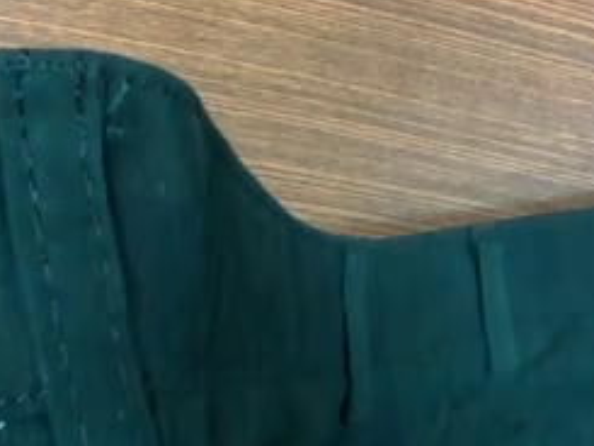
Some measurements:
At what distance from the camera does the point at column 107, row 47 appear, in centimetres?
approximately 26.8 centimetres
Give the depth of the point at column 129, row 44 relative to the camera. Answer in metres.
approximately 0.271 metres
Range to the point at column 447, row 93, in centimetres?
approximately 31.6 centimetres
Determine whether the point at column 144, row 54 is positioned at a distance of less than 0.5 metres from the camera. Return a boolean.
true
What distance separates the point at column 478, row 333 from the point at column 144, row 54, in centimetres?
approximately 15.5 centimetres
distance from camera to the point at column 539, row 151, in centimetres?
approximately 32.6 centimetres
